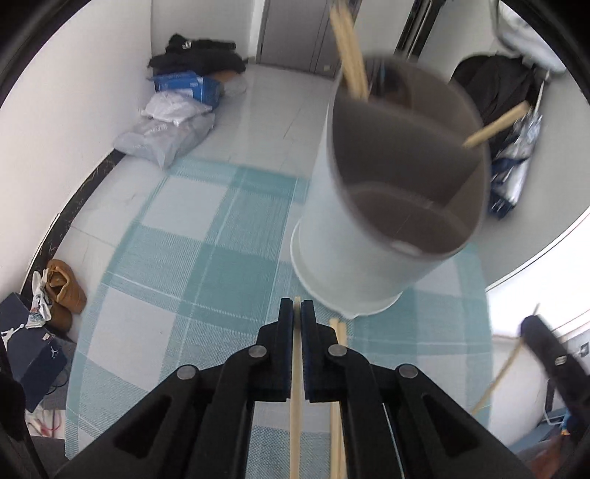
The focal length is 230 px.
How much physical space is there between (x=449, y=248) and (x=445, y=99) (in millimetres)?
110

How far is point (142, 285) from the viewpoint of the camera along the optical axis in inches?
6.54

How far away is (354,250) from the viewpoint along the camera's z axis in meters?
0.120

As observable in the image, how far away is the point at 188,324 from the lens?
16.2 cm

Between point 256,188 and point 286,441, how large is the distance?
25.1 centimetres

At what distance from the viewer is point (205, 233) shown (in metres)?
0.206

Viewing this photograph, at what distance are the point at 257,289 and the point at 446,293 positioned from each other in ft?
0.703

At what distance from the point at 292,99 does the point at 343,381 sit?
1671 millimetres

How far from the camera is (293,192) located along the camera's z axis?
25.6 cm

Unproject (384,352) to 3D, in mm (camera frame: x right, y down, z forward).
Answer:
(80, 90, 179)

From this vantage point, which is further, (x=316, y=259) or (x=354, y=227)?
(x=316, y=259)

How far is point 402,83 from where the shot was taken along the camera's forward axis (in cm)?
11.1

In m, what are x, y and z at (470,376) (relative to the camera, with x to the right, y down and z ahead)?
(0.201, 0.142, 0.171)

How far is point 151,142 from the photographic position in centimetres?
70.1

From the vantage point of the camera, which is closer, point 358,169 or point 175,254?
point 358,169

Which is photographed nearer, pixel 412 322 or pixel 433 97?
pixel 433 97

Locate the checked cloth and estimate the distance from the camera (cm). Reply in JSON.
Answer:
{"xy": [177, 236], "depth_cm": 19.8}

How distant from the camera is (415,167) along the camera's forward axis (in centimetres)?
12.8
